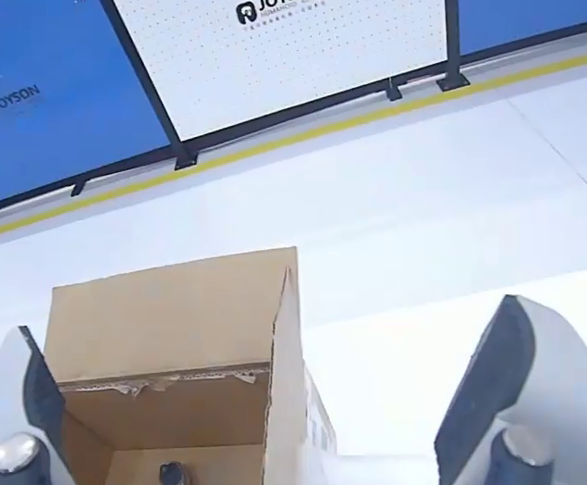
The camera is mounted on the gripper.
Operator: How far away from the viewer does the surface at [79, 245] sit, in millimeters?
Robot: Roughly 2080 millimeters.
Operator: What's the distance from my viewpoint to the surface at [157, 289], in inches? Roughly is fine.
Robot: Roughly 18 inches.
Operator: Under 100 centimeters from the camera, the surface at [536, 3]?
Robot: Nope.
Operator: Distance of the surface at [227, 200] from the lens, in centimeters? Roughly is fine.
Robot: Roughly 206 centimeters.
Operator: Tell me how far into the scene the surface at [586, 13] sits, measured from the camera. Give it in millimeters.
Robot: Roughly 2130 millimeters.
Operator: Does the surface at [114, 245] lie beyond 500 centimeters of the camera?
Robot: Nope.
